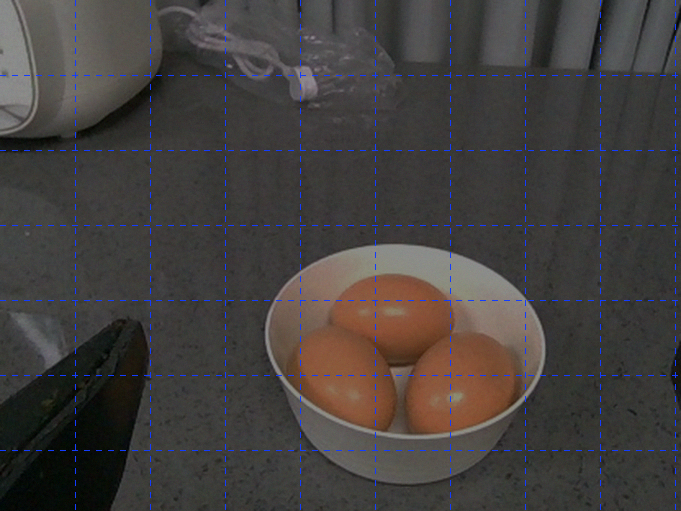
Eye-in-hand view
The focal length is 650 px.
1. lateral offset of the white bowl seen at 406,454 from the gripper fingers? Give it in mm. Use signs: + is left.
-14
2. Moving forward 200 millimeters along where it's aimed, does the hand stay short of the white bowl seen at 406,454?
no
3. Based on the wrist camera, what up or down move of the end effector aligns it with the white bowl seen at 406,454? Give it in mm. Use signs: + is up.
-136
